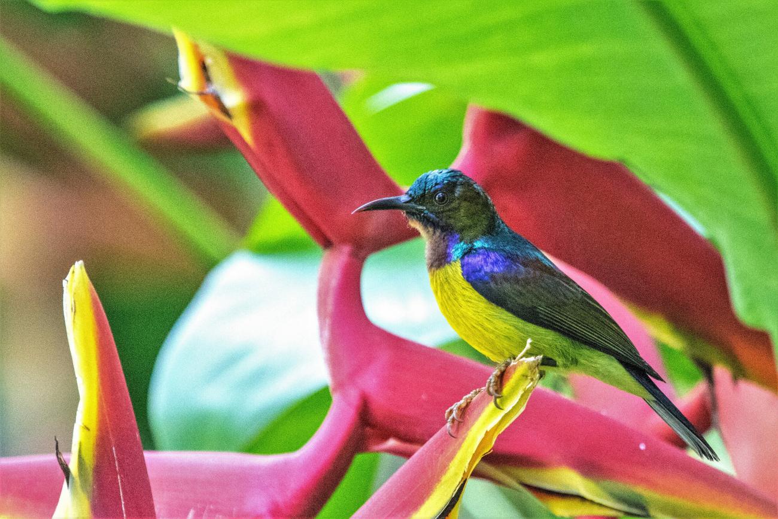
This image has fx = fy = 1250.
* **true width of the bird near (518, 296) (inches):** 1.8
